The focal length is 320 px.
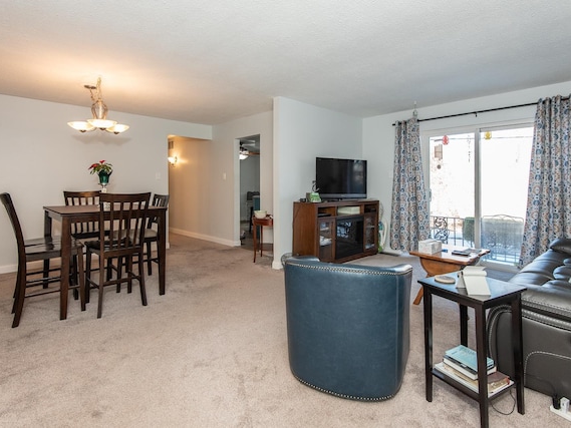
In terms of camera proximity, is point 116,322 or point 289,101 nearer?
point 116,322

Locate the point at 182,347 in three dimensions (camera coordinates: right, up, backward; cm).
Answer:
(-70, -91, -220)

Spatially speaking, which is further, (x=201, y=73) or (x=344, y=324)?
(x=201, y=73)

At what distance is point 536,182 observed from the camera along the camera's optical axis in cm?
386

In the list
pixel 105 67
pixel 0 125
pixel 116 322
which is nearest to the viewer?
pixel 116 322

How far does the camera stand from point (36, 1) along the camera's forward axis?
205cm

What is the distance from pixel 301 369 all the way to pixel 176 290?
6.92 ft

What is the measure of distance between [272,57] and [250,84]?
2.74 ft

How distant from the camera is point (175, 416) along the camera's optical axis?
1.52 m

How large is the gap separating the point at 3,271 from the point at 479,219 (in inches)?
250

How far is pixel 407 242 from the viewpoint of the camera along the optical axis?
5.01m

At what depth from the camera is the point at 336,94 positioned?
4189mm

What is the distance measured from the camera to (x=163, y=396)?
1.67 m

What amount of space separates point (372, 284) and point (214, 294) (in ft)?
7.36

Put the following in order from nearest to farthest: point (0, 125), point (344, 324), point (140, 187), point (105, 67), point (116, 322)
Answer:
point (344, 324) < point (116, 322) < point (105, 67) < point (0, 125) < point (140, 187)

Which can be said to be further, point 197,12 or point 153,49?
point 153,49

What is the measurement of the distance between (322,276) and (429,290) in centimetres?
53

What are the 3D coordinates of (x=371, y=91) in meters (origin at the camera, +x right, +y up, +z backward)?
(1.08, 1.54, -4.08)

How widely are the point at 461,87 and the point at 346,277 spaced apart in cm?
358

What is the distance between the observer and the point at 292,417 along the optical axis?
1.51m

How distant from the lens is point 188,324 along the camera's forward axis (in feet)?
8.45

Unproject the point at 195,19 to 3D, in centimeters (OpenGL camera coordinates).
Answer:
(-64, 137, -228)

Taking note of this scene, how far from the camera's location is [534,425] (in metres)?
1.44
